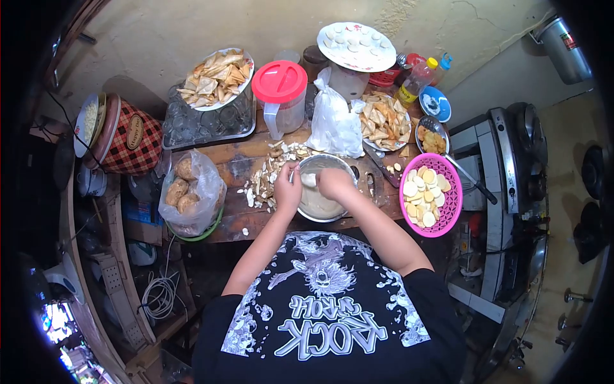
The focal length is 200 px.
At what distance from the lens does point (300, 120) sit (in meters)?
0.590

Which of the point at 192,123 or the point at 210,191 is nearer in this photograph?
the point at 210,191

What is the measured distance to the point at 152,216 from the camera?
38.19 inches

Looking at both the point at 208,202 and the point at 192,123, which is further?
the point at 192,123

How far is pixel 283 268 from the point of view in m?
0.288

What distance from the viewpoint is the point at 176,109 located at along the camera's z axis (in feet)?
1.744

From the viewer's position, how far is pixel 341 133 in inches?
22.30

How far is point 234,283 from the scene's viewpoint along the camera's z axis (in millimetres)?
338

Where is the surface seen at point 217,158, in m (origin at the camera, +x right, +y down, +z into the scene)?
(-0.337, -0.119, 0.611)

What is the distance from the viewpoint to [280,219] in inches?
17.54

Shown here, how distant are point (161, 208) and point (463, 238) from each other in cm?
212.9

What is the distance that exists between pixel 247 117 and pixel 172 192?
34.9 cm

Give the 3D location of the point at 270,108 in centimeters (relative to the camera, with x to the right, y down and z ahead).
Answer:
(-10.0, -18.8, 40.5)

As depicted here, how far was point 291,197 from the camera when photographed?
0.468 metres

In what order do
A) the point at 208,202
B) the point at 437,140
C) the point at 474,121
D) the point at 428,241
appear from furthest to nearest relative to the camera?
the point at 428,241 → the point at 474,121 → the point at 437,140 → the point at 208,202

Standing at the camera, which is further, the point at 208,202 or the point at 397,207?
the point at 397,207

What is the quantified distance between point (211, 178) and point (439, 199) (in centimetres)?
74.0

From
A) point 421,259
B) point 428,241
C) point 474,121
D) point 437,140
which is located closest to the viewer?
point 421,259

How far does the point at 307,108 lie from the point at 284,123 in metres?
0.100

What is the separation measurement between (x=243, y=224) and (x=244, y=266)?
23.5cm

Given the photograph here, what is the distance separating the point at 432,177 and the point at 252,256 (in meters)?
0.617

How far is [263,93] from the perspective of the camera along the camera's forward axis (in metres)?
0.388

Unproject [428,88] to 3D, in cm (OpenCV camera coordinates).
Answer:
(44.9, -41.5, 60.5)
